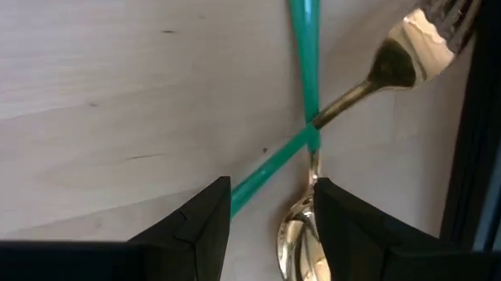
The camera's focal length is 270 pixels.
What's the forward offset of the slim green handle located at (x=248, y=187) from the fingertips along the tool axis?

1.5cm.

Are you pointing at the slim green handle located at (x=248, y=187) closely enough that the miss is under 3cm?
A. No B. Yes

B

